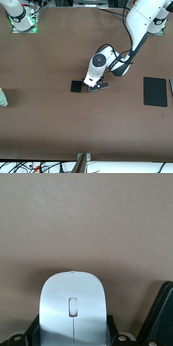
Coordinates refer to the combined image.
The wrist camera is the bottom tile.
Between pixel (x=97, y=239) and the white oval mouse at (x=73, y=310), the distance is 7 centimetres.
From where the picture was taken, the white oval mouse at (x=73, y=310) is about 14 centimetres away.
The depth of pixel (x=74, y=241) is 16 centimetres.
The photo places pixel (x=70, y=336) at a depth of 13 centimetres.
